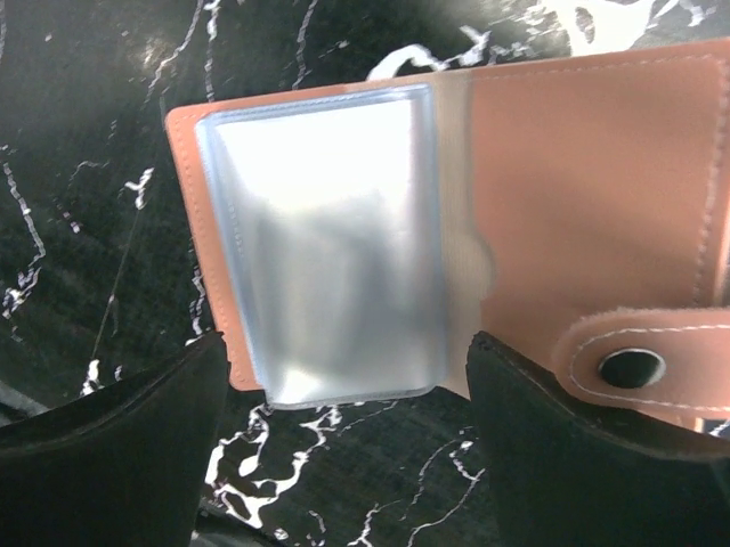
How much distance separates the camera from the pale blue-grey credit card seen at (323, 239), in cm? 15.4
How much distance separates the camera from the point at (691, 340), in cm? 8.0
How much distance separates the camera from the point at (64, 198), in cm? 18.1
